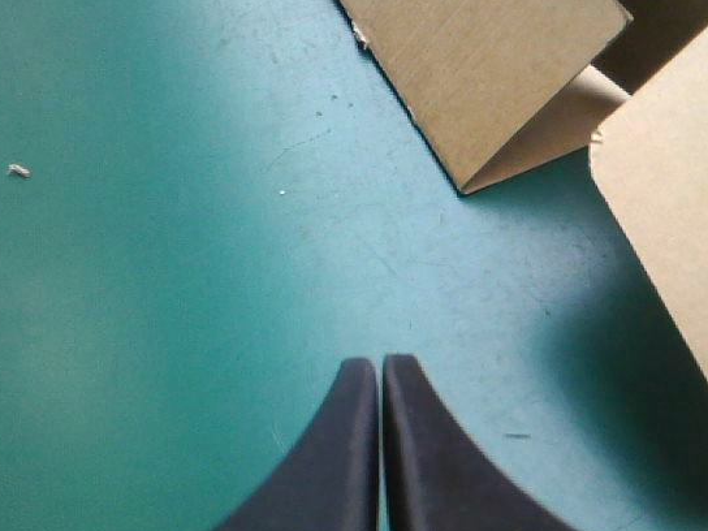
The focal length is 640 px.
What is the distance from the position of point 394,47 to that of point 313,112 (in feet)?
0.178

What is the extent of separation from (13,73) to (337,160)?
0.644ft

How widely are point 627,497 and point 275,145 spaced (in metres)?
0.217

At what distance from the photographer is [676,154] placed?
0.180 meters

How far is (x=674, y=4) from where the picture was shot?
243 mm

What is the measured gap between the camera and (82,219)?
1.017 feet

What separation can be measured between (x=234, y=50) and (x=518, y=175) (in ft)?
0.569

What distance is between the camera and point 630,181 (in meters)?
0.187

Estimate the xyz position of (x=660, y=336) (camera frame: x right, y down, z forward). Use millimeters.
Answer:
(122, 28, 256)

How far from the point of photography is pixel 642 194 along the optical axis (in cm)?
18.5

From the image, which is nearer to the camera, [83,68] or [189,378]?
[189,378]

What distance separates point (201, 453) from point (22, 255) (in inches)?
5.18

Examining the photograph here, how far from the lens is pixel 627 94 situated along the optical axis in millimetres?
316

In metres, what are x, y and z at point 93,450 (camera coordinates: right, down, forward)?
(-0.100, 0.071, 0.256)

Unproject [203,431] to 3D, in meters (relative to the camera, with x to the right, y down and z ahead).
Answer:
(-0.058, 0.064, 0.255)

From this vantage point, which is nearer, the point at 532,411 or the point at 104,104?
the point at 532,411

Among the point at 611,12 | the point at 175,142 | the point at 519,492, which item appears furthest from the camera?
the point at 175,142

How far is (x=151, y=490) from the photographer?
0.247 m

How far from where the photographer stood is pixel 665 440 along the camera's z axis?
23.7 centimetres

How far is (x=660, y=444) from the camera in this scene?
0.237 meters

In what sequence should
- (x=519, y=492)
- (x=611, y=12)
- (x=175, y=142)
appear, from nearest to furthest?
(x=519, y=492) → (x=611, y=12) → (x=175, y=142)

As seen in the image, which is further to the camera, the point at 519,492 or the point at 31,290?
the point at 31,290

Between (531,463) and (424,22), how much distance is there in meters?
0.207
